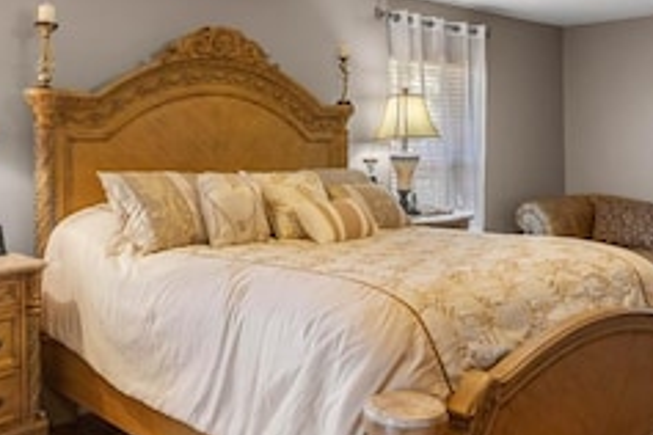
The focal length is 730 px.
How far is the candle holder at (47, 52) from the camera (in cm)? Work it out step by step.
Endpoints: (46, 19), (46, 88)
Real size ≈ 31.7 cm
Apparent size = 88 - 19 = 69 px
Distance from the camera = focal length * real size / apparent size = 730 * 31.7 / 69 = 335.4 cm
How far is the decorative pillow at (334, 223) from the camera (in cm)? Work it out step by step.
Endpoints: (296, 219), (374, 222)
Real size ≈ 35.1 cm
Apparent size = sqrt((374 - 296)^2 + (222 - 219)^2) = 78 px
Distance from the camera = focal length * real size / apparent size = 730 * 35.1 / 78 = 328.5 cm
